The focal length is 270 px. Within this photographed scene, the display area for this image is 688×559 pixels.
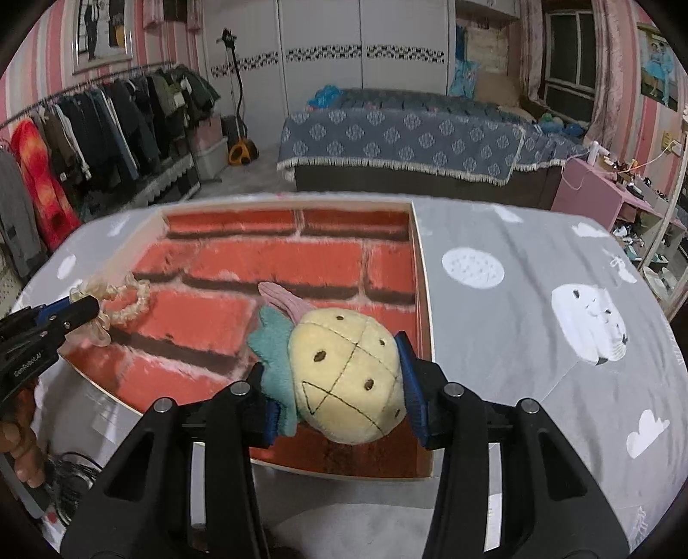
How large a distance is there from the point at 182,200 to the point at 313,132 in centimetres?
154.1

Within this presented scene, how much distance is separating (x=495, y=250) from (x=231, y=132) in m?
3.203

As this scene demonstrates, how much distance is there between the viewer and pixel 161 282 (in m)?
0.234

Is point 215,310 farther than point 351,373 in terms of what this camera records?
Yes

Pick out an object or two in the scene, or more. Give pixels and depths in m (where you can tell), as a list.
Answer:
- plush pineapple charm (348,374): 0.085 m
- tray (419,275)
- counter (516,327): 0.173 m
- scrunchie (118,301): 0.215 m

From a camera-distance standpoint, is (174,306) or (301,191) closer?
(174,306)

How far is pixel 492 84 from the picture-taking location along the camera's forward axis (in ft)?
7.323

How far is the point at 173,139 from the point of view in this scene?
1638 millimetres

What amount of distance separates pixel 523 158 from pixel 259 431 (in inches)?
64.54

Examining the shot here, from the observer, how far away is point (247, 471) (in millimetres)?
45

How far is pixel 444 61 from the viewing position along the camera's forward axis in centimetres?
220.0

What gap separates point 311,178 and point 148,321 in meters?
1.242

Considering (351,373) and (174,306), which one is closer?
(351,373)

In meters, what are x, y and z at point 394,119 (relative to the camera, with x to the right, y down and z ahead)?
(0.244, -0.738, 1.102)

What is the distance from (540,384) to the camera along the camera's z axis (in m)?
0.135

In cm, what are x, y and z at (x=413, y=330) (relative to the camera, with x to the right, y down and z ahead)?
(4.9, 4.0, 18.2)

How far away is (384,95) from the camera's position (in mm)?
2430

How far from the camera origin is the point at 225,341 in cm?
18.3
